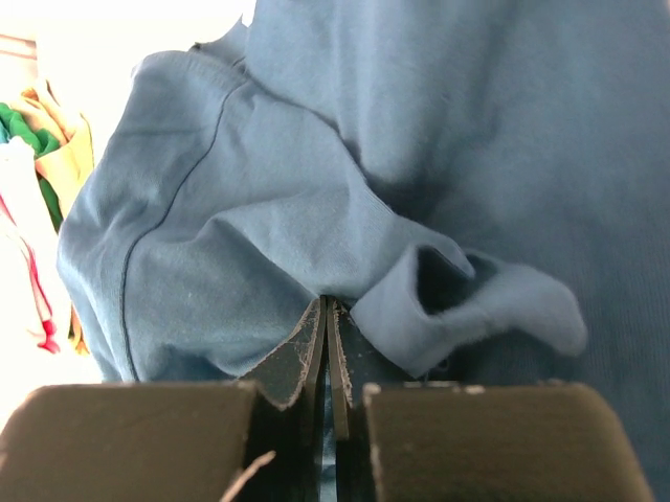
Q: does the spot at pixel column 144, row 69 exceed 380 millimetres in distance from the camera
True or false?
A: False
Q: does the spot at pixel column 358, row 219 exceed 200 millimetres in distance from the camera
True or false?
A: False
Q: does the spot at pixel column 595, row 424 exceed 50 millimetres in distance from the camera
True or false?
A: False
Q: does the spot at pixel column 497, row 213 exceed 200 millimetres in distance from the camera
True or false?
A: False
